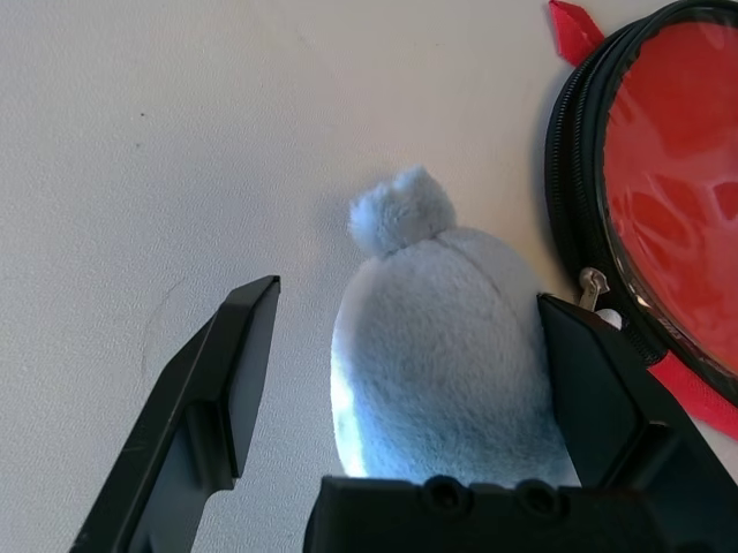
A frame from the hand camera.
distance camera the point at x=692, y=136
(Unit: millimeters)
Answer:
about 201 mm
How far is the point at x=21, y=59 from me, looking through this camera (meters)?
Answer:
about 0.136 m
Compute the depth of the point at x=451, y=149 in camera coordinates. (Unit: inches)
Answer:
about 6.7 in
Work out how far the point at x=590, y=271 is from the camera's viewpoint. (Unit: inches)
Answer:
about 6.5 in
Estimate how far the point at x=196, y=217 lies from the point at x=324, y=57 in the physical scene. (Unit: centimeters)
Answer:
about 7.4 cm
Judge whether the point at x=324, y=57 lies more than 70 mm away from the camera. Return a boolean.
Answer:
true
